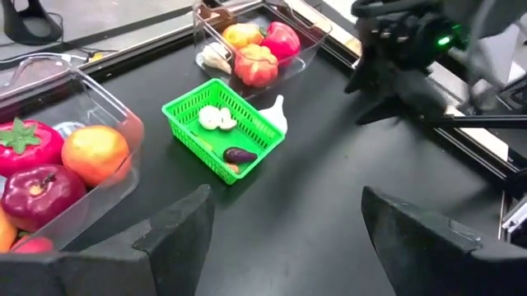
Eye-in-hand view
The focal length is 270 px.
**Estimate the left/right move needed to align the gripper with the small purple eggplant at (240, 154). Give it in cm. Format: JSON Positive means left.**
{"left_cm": 5.0}

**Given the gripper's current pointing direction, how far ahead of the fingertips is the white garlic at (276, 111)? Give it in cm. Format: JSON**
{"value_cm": 35.6}

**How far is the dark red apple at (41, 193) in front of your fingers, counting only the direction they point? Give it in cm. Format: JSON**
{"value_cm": 12.3}

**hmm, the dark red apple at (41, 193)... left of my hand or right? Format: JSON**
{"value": "left"}

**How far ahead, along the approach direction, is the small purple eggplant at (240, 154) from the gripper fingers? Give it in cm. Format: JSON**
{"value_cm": 28.4}

